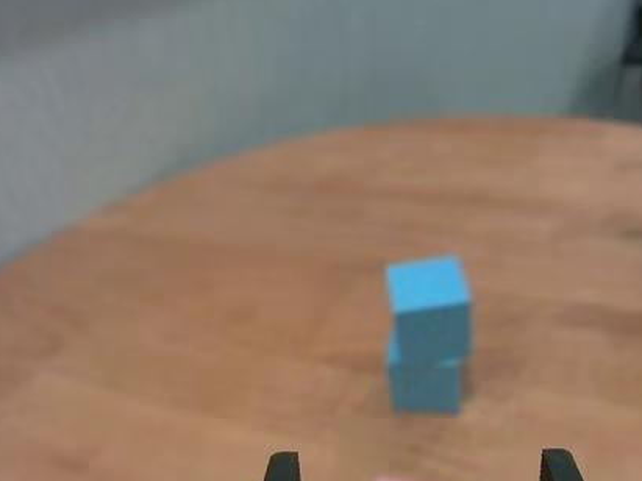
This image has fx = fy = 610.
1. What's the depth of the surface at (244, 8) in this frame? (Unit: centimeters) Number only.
54.3
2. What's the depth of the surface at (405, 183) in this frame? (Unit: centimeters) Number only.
43.5
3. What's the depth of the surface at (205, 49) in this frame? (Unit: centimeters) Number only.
52.3
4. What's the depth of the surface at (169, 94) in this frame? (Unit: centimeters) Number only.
50.9
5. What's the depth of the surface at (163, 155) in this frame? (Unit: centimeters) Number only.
51.7
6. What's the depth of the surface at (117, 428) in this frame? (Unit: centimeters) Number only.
28.3
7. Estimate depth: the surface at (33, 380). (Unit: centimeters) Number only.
32.4
